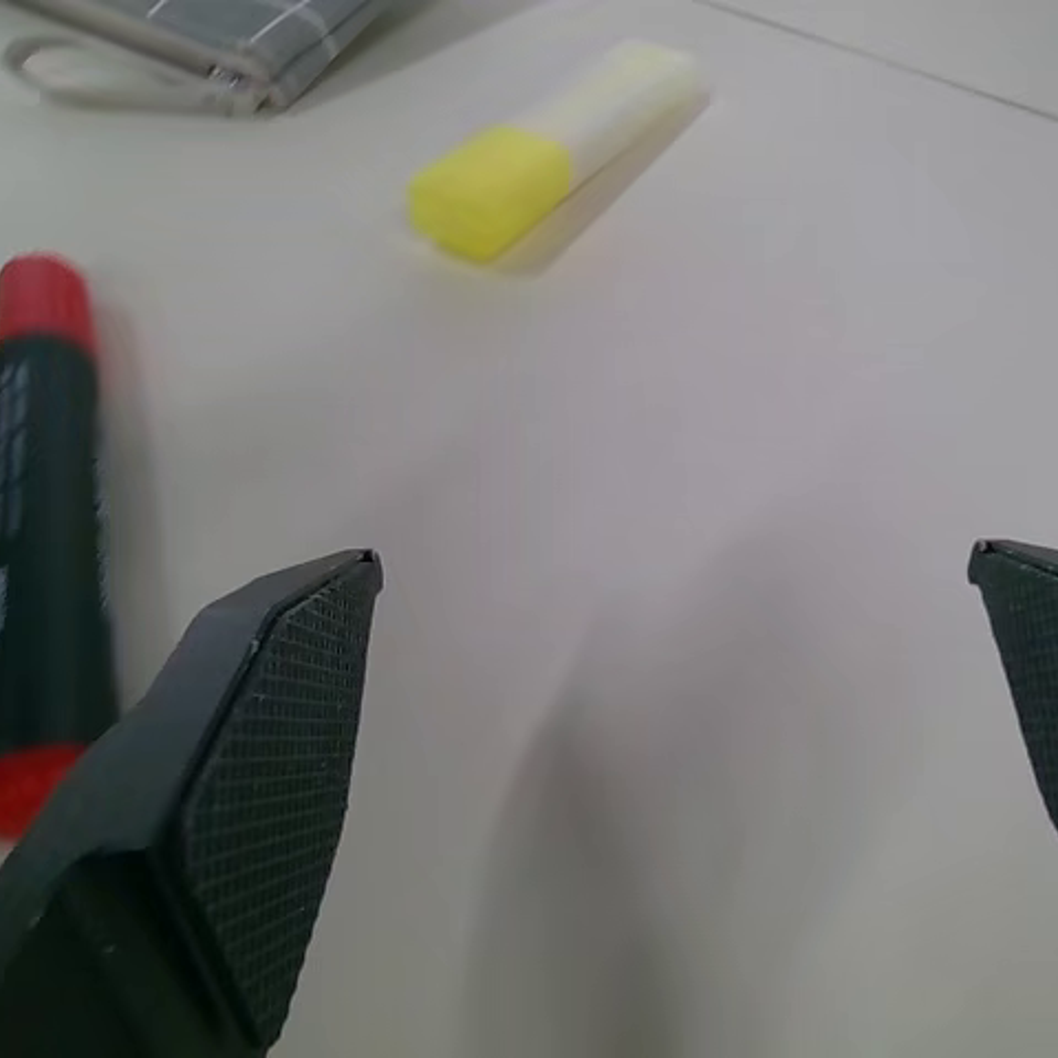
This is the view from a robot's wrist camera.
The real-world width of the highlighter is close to 22 mm.
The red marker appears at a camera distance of 128 mm.
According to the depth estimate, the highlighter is 208 mm from the camera.
